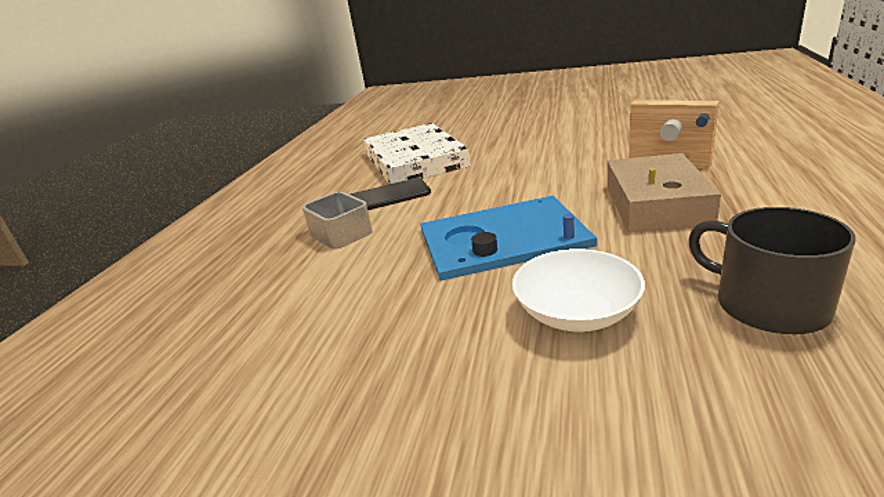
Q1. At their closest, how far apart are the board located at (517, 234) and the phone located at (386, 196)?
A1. 4.3 in.

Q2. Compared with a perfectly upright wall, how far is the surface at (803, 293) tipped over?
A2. 0°.

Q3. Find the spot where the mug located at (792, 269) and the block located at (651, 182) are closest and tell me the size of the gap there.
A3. 3.8 in.

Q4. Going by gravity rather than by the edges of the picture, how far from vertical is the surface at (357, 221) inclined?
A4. 0°.

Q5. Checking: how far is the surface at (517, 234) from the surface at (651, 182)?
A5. 6.9 in.

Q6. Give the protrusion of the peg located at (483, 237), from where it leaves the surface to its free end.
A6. 0.6 in.

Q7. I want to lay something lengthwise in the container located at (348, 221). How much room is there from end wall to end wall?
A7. 2.9 in.

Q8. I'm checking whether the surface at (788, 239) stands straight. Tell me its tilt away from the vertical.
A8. 0°.

